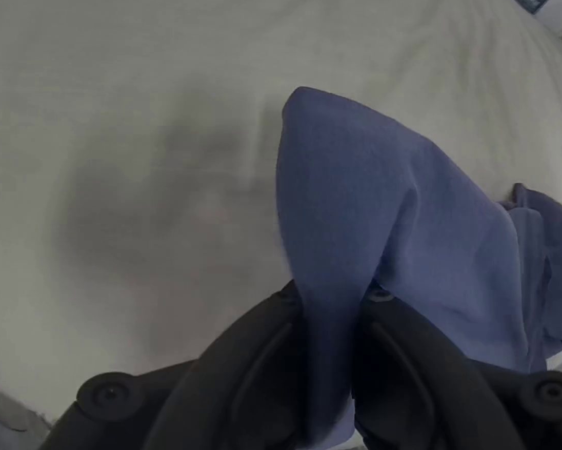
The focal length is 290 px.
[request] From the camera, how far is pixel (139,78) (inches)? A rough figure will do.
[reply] I'd estimate 6 inches.
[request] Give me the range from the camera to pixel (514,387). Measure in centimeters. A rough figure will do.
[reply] About 5 centimeters from the camera.
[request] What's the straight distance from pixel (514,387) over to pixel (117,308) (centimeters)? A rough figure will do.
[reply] Best guess: 16 centimeters.
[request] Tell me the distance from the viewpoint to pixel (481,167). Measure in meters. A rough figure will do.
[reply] About 0.22 meters from the camera.
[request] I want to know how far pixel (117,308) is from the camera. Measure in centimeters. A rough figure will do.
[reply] It's roughly 13 centimeters from the lens.
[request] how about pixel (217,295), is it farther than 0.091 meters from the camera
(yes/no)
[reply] yes
